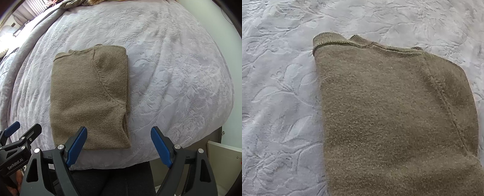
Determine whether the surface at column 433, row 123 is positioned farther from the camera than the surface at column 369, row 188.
yes
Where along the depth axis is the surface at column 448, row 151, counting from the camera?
Its depth is about 233 millimeters.
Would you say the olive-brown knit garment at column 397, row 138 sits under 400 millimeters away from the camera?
yes
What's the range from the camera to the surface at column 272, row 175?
It's roughly 207 millimeters from the lens.
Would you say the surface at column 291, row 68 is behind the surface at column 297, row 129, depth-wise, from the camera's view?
yes
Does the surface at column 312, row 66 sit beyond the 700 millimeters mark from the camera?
no
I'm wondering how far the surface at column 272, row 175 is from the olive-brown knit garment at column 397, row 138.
About 166 millimeters.
